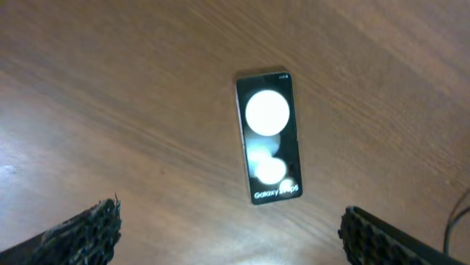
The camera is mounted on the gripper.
How far does the phone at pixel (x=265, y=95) lie from the point of view of this shot? -> 0.299 m
Quick one: is the phone leftward of the tool tip? -> no
